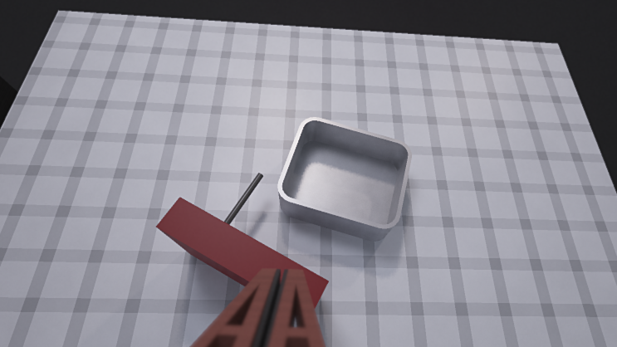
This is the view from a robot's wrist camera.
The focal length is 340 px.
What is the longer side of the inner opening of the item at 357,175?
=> 11 cm.
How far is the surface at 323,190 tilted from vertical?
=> 90°.
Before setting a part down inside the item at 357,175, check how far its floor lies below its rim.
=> 4 cm.
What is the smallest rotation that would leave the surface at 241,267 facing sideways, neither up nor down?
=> 90°.
